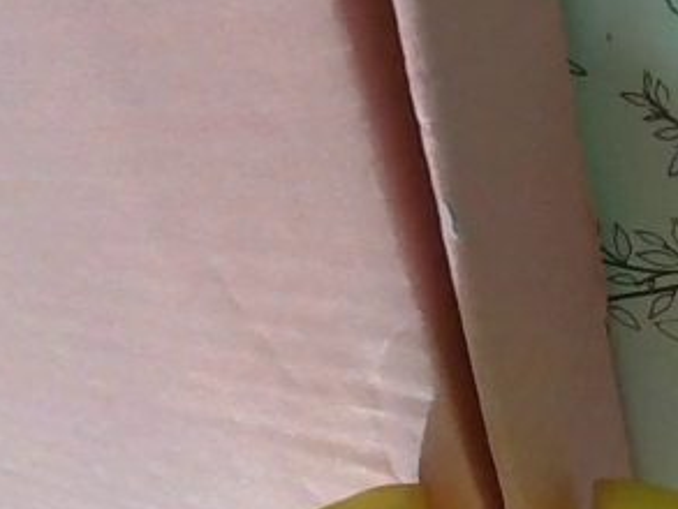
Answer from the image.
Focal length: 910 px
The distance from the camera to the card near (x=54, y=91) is 11.6 centimetres.
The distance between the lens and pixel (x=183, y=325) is 12.5 centimetres.
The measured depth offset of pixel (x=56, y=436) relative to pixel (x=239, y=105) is 7.4 centimetres.
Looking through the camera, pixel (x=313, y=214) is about 9.7 centimetres away.
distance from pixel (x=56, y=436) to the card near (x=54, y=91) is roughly 7.5 centimetres
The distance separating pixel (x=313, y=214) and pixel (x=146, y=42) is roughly 2.6 centimetres.
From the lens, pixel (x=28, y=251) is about 14.1 centimetres away.
